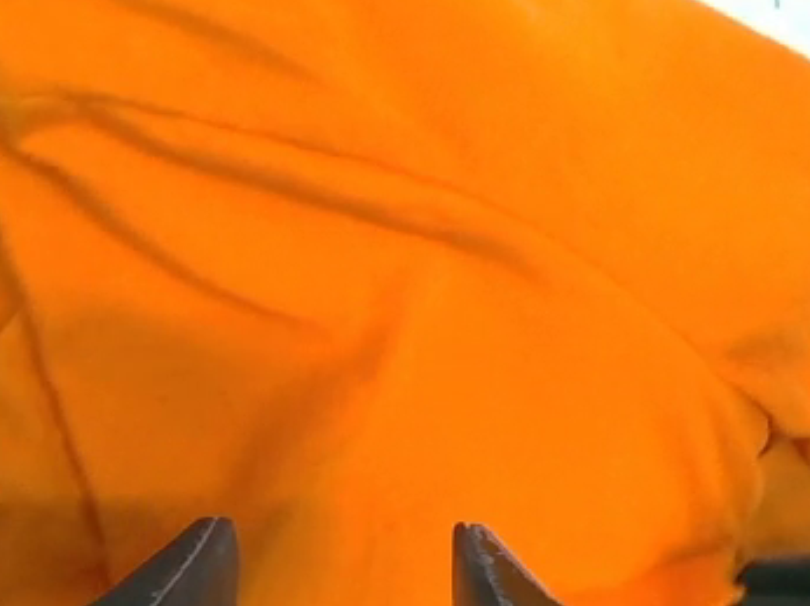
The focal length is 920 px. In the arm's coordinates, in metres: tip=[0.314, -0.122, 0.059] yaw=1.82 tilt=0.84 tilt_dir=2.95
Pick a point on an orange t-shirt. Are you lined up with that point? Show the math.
Orange t-shirt: pixel (321, 207)
Where the gripper would land if it went straight down: (261, 490)
Error right in the picture ≈ 0.012 m
Error up in the picture ≈ 0.057 m
Picture right, in the arm's axes = (cos(yaw), sin(yaw)) = (cos(1.82), sin(1.82)) = (-0.247, 0.969)
Picture up, in the arm's axes = (-sin(yaw), cos(yaw)) = (-0.969, -0.247)
Move = error right · picture right + error up · picture up = 0.012 · (-0.247, 0.969) + 0.057 · (-0.969, -0.247) = (-0.058, -0.002) m
Target = tip + move = (0.314, -0.122) + (-0.058, -0.002) = (0.256, -0.124) m
Length of the move = √((-0.058)² + (-0.002)²) = 0.058 m
Lined up (within 0.02 m)? 0.058 ≥ 0.02, so no
